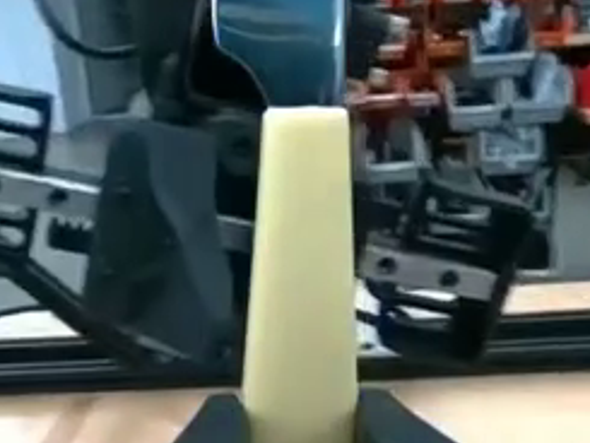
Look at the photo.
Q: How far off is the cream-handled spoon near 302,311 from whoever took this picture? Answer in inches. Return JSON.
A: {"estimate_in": 4.0}
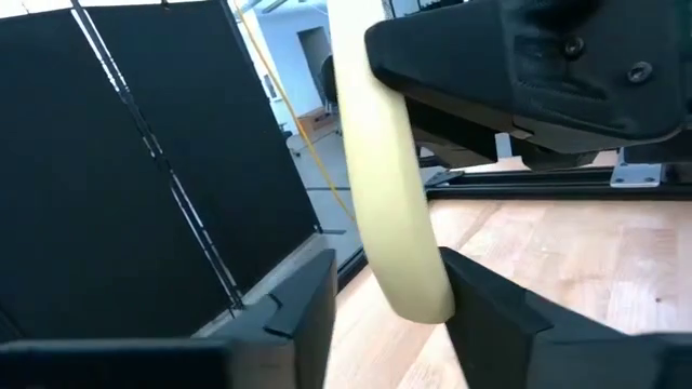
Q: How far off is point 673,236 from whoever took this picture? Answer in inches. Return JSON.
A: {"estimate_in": 14.5}
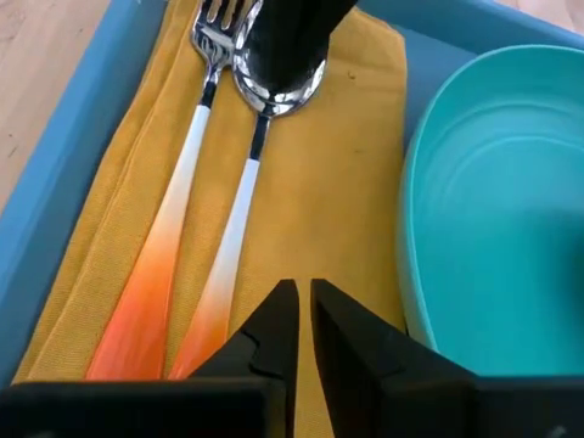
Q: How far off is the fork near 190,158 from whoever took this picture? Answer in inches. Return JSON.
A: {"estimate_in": 5.5}
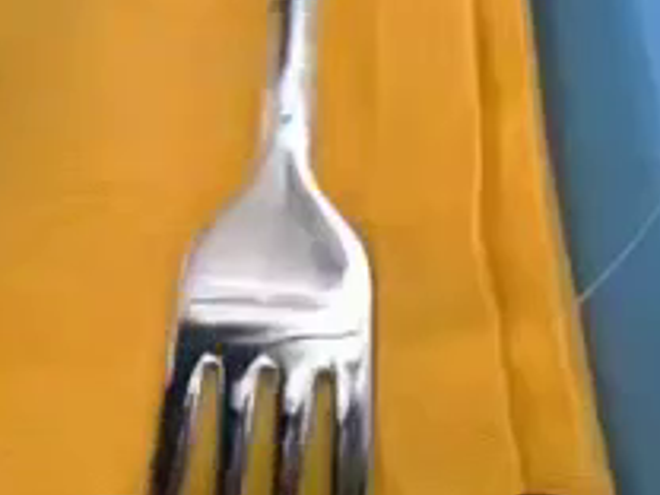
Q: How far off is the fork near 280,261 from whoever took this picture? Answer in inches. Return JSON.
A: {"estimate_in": 5.1}
